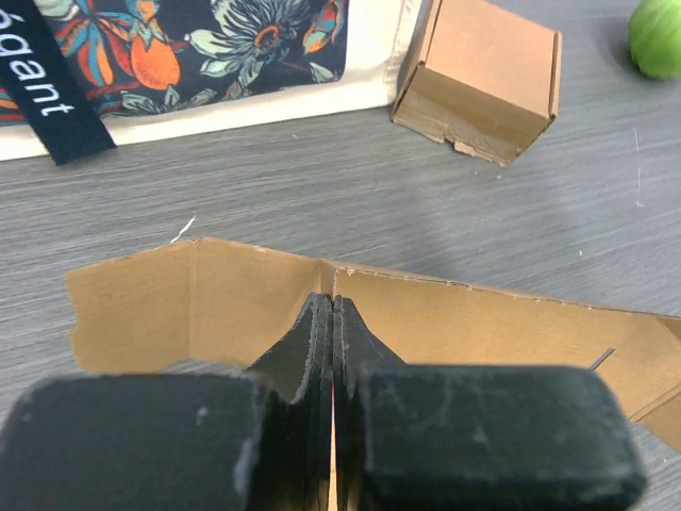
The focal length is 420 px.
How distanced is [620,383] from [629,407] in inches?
1.20

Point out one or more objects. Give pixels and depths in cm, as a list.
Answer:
- small folded cardboard box (484, 80): 30.6 cm

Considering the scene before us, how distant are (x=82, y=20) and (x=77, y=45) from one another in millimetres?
14

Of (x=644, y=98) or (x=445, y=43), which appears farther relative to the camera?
(x=644, y=98)

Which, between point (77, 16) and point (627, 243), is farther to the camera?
point (627, 243)

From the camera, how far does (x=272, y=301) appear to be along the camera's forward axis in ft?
0.65

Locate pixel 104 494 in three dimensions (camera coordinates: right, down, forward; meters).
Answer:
(-0.016, 0.016, 0.029)

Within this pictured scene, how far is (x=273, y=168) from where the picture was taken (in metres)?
0.31

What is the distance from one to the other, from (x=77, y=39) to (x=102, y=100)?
39 mm

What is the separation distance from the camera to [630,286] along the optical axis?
33.9 centimetres

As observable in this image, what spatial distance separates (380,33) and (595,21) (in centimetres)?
33.9

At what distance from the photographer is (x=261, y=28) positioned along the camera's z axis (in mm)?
236

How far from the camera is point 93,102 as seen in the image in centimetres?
24.4

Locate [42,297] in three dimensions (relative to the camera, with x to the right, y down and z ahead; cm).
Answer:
(-17.4, 2.3, 24.0)

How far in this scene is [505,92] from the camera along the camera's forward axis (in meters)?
0.31

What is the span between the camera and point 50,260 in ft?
0.81

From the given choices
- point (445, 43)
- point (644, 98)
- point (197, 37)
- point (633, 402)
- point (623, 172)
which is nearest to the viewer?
point (197, 37)

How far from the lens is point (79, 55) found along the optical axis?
0.716 feet
